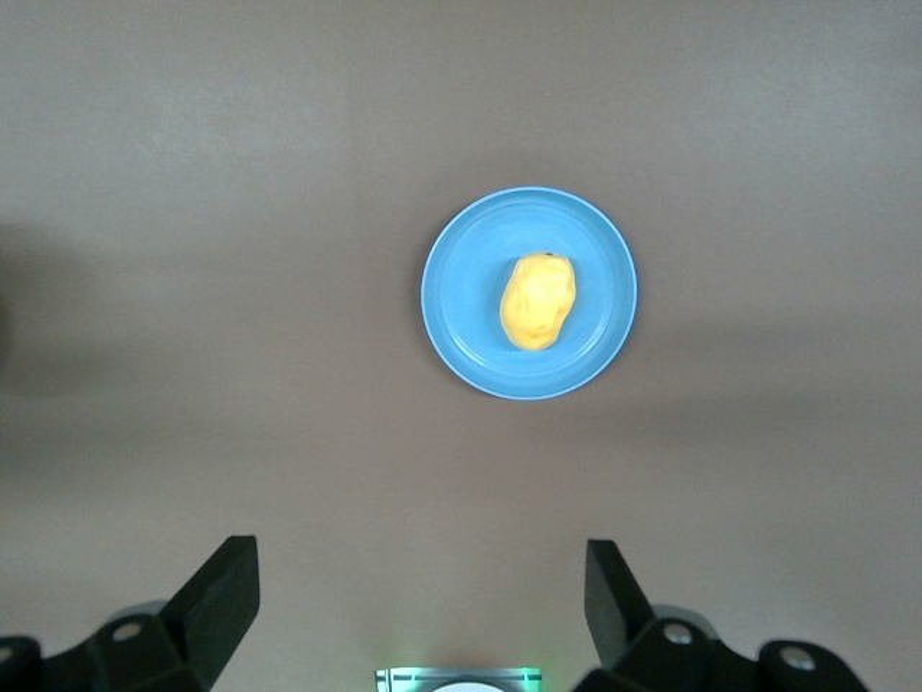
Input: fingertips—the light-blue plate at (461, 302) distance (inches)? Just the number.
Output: 15.0
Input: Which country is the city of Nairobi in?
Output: Nairobi is in Kenya.
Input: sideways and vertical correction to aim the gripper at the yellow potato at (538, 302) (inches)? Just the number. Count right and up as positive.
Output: (3.1, 2.4)
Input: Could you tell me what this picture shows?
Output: It shows a robot gripper's view down onto a plain greyish surface, where a round blue plate holds a lumpy yellow object that looks like a potato.
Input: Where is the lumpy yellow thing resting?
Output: On a blue plate
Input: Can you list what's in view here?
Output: There is a blue plate, a yellow potato-like object, two black gripper fingers and part of a device with a greenish glow, all against a plain greyish surface.
